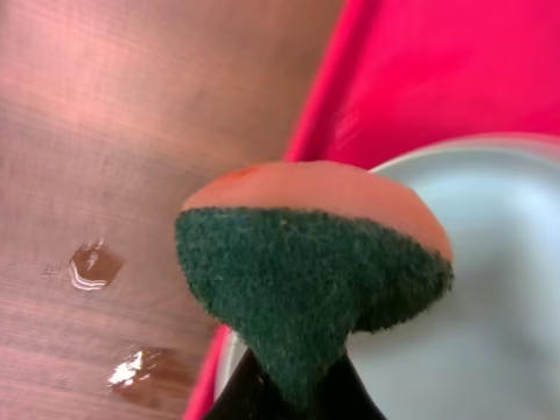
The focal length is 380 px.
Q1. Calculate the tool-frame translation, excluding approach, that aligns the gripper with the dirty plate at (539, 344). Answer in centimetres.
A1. 10.2 centimetres right, then 4.8 centimetres down

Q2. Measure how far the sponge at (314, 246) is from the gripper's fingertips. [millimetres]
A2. about 40 millimetres

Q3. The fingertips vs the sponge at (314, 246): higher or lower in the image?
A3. lower

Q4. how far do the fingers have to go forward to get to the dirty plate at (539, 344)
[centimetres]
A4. about 4.7 centimetres

